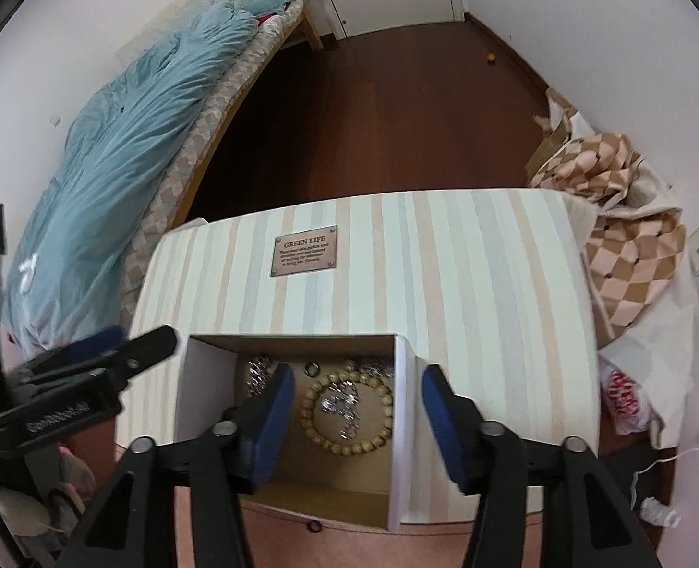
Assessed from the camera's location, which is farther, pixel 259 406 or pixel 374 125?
pixel 374 125

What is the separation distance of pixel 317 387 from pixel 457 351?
117mm

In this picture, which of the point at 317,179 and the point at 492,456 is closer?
the point at 492,456

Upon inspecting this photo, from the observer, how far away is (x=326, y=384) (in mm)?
231

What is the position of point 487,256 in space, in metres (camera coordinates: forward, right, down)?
(0.239, 0.120, -0.025)

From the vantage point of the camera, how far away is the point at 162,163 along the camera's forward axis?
0.47 metres

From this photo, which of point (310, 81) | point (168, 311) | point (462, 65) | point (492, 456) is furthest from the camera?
point (310, 81)

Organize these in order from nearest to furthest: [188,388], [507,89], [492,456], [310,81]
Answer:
1. [492,456]
2. [188,388]
3. [507,89]
4. [310,81]

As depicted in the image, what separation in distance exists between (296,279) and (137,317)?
28.2cm

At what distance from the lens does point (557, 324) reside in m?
0.20

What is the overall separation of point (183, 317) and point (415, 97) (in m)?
1.18

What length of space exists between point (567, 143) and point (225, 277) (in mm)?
714

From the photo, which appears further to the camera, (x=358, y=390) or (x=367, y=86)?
(x=367, y=86)

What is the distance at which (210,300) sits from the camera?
31.9cm

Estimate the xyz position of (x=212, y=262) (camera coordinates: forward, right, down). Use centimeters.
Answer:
(34.2, -17.0, -2.8)

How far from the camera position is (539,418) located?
17.4 cm

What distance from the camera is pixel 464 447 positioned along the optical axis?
0.07m

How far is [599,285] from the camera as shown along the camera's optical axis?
1.336 feet

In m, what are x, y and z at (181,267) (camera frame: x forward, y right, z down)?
(0.362, -0.232, -0.025)

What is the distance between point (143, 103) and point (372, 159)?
2.423ft

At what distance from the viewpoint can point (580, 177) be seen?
419 mm

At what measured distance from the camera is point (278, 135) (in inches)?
46.80

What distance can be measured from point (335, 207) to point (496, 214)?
0.17 meters
